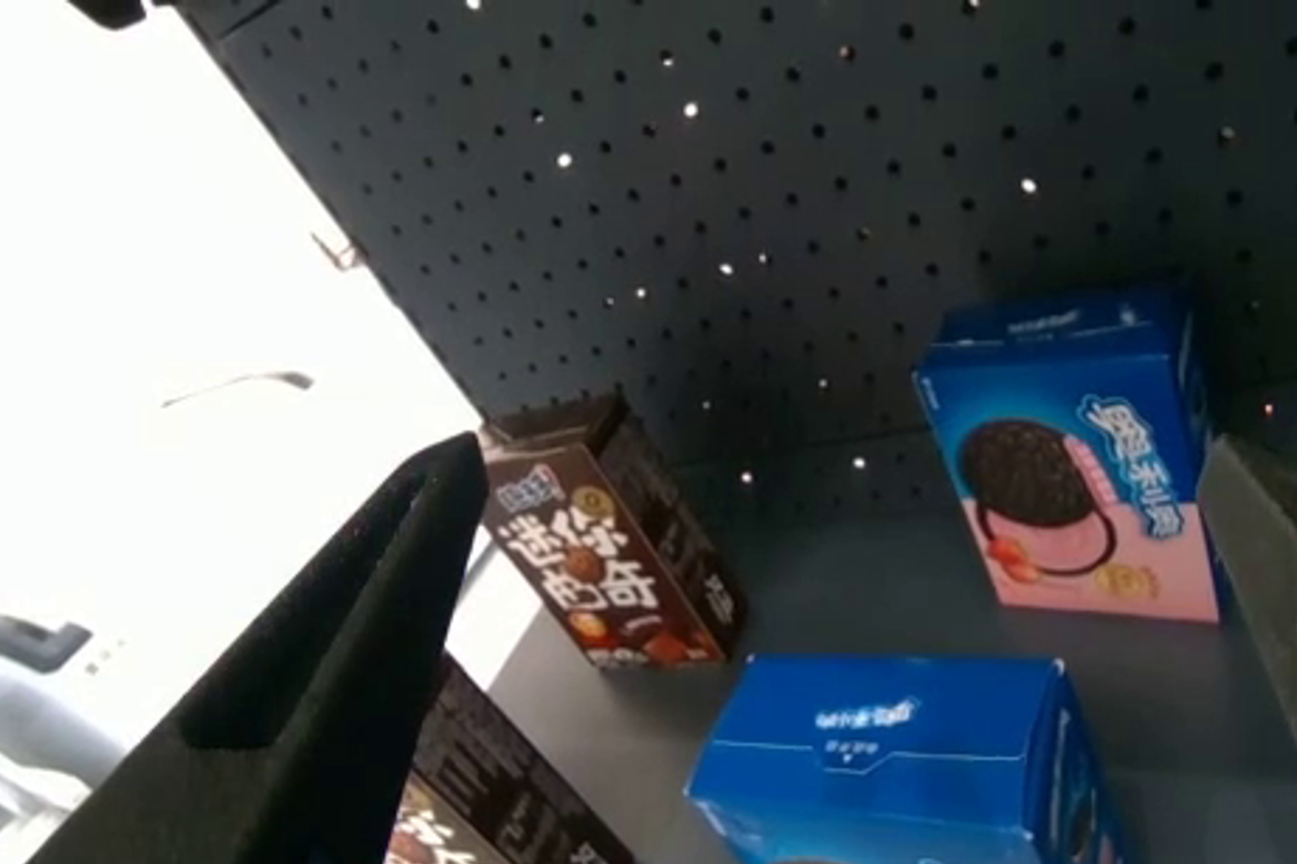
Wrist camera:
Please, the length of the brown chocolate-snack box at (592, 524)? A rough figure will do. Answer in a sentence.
The overall length of the brown chocolate-snack box at (592, 524) works out to 154 millimeters.

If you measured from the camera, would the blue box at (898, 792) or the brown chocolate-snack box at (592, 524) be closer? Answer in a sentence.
Between the blue box at (898, 792) and the brown chocolate-snack box at (592, 524), the one that comes first in depth is the blue box.

